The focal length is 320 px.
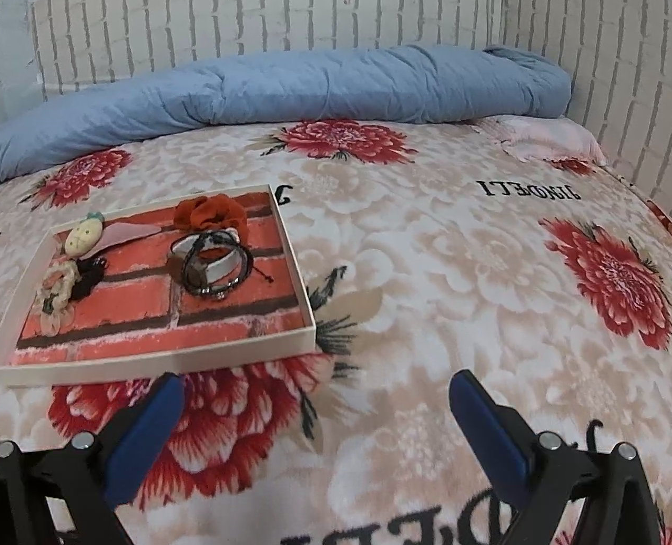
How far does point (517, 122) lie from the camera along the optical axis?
0.680m

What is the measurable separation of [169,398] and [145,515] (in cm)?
15.6

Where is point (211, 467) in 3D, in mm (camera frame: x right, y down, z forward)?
(-85, 137, 185)

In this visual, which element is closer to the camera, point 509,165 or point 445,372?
point 445,372

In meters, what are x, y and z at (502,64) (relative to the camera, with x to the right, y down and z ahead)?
(0.483, -0.587, 0.687)

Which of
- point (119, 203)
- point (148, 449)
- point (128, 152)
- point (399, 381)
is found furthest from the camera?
point (128, 152)

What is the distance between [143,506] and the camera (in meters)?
0.151

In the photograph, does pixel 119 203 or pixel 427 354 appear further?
pixel 119 203

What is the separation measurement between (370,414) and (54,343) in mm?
314

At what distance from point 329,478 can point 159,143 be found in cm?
72.6

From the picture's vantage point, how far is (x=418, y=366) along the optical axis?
0.256 metres

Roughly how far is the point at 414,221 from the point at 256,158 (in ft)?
1.012

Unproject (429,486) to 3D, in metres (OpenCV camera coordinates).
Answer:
(0.067, 0.147, 0.181)

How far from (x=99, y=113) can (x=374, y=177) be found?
0.691 m

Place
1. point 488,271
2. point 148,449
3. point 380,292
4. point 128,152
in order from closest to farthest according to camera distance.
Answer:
point 148,449 → point 380,292 → point 488,271 → point 128,152

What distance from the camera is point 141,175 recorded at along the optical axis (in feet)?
1.626

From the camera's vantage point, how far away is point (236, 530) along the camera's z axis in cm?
15.3

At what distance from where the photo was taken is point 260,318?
284mm

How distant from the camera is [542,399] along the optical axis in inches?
8.86

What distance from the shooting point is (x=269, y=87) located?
650mm

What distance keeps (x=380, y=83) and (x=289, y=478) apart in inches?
30.97

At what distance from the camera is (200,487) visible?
172mm
